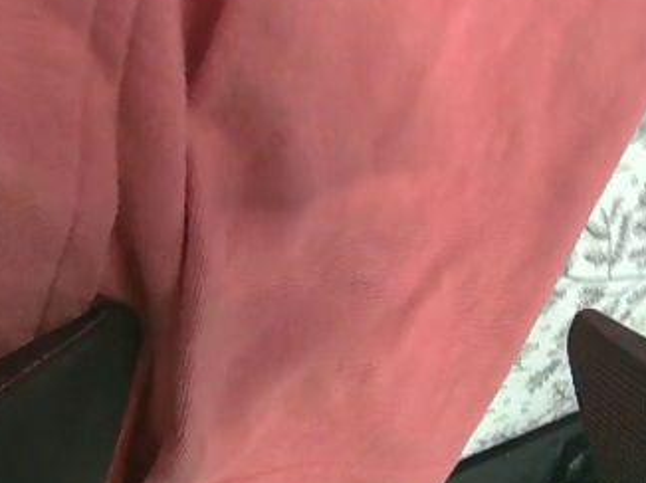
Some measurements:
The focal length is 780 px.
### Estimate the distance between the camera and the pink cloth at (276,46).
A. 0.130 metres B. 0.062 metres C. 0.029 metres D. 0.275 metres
A

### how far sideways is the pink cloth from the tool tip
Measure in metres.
Left 0.011 metres

